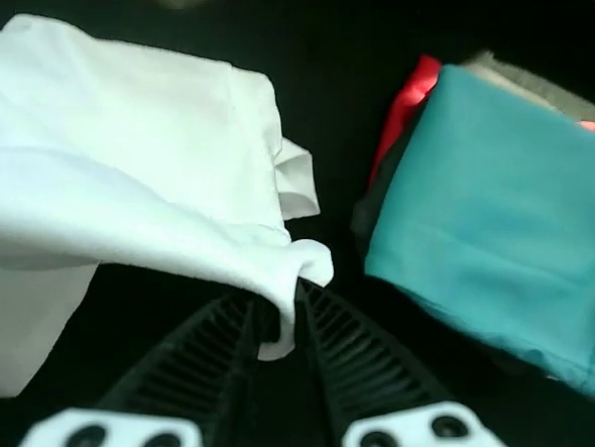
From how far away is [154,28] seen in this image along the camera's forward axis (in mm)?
272

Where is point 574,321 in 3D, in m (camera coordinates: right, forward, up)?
(0.145, 0.240, -0.051)

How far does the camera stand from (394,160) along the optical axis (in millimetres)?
260

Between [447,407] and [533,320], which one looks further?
[533,320]

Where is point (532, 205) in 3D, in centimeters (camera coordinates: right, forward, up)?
(12.5, 24.3, 1.0)

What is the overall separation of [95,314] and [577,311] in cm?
25.5

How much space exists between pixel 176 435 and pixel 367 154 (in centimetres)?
24.1

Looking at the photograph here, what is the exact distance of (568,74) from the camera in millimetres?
336

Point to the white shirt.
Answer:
(125, 169)

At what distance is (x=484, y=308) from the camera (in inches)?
9.08

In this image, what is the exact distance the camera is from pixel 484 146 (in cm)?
24.2

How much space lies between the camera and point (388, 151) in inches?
10.63

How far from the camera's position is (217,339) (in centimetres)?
10.3

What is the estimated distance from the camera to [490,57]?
0.323 meters

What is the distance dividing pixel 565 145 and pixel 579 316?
3.61 inches

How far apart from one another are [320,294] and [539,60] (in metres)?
0.302

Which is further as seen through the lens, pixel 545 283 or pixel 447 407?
pixel 545 283
